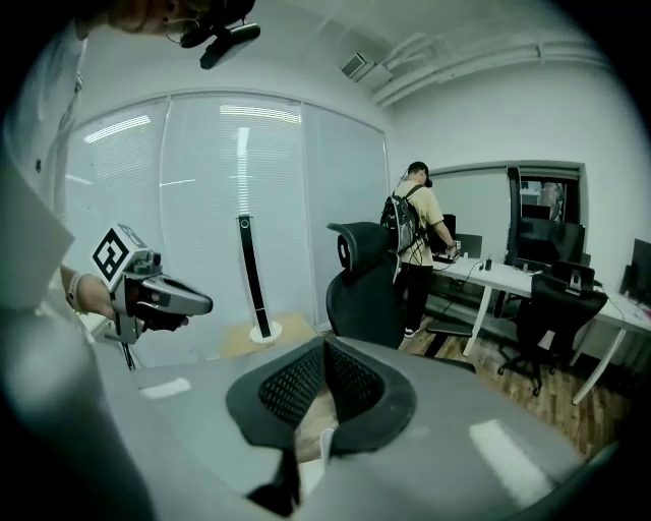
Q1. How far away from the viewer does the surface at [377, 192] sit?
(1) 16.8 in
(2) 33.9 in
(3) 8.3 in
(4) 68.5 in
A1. (4) 68.5 in

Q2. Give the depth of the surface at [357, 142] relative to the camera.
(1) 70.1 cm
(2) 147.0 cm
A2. (2) 147.0 cm

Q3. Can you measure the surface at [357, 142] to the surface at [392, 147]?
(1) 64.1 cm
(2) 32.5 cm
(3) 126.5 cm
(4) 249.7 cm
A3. (1) 64.1 cm

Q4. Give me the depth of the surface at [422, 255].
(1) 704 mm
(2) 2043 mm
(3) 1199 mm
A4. (3) 1199 mm

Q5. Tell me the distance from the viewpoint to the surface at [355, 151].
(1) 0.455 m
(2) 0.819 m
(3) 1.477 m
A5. (3) 1.477 m

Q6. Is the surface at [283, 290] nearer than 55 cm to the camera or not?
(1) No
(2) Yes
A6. (1) No

